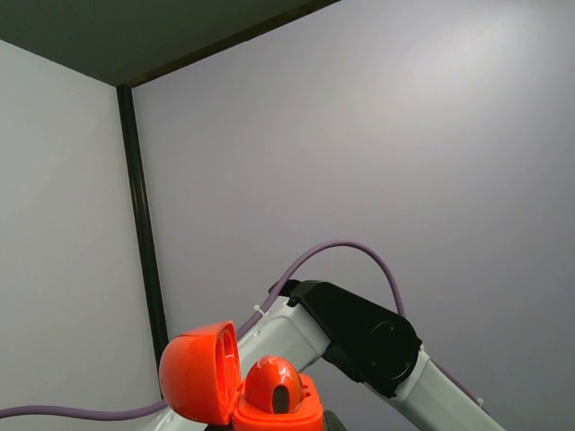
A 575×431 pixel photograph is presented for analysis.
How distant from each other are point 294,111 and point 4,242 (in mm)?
632

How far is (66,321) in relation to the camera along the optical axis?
0.783 meters

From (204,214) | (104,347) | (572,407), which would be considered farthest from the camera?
(204,214)

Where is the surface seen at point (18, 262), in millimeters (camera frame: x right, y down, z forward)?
(-504, 88, 712)

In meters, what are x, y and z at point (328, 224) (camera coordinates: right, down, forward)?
(0.088, 0.019, 0.854)

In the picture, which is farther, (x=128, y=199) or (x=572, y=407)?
(x=128, y=199)

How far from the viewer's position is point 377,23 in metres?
0.815

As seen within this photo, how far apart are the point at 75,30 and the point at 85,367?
2.000 meters

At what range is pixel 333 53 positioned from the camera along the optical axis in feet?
2.789

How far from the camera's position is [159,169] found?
1.025 m

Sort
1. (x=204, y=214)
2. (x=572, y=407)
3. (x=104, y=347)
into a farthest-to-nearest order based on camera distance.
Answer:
(x=204, y=214), (x=104, y=347), (x=572, y=407)

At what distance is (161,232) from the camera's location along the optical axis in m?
1.022

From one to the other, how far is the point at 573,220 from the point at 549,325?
0.190 meters

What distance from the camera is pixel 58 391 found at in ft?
2.421

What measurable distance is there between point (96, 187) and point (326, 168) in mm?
545

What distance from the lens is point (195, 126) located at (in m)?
0.982

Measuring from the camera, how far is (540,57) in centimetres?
70.5

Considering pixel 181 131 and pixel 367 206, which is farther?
pixel 181 131

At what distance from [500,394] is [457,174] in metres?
0.422

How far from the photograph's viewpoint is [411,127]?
2.586 feet

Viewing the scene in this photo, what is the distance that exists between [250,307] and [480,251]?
20.03 inches

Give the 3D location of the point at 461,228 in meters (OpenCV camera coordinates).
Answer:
(0.332, 0.025, 0.754)

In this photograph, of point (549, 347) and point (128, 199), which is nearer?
point (549, 347)
